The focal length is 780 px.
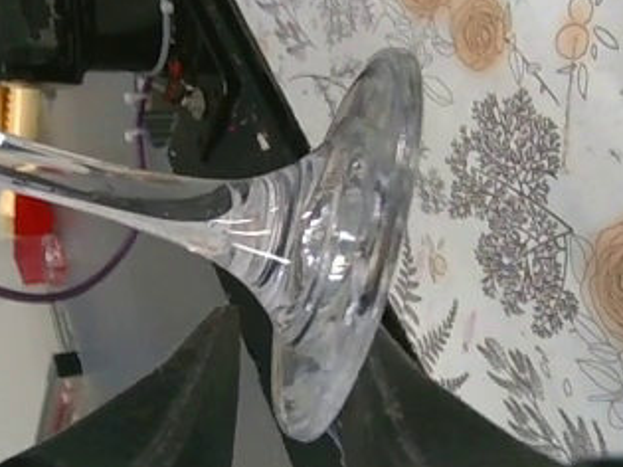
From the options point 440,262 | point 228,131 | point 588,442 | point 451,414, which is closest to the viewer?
point 451,414

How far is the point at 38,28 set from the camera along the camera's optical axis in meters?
0.437

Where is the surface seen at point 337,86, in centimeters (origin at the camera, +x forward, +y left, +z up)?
(35.9, -1.2, 6.8)

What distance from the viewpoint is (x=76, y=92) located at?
2.486ft

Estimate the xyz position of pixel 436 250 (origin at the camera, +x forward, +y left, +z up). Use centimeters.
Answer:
(30.9, -4.9, -0.7)

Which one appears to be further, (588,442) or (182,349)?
(588,442)

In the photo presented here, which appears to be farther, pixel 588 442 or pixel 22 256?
pixel 22 256

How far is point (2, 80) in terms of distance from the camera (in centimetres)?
44.9

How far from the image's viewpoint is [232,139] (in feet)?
1.543

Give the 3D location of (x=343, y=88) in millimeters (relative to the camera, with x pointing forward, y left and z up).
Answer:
(356, -14, 67)

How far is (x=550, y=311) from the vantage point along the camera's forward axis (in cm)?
26.1

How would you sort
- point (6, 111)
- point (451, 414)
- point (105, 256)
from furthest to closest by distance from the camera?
1. point (6, 111)
2. point (105, 256)
3. point (451, 414)

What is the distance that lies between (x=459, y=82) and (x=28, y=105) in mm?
739

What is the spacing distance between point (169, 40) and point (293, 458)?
27.2 cm

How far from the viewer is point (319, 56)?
1.215 ft

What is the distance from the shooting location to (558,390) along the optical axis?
261 millimetres

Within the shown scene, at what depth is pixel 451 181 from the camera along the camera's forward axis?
0.975ft

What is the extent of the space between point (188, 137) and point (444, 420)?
1.459ft

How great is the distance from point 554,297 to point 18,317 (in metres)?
2.097

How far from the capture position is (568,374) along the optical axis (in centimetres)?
25.7

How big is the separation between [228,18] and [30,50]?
0.379ft

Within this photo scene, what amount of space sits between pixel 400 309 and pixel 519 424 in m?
0.075

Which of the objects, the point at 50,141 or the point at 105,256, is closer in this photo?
the point at 105,256
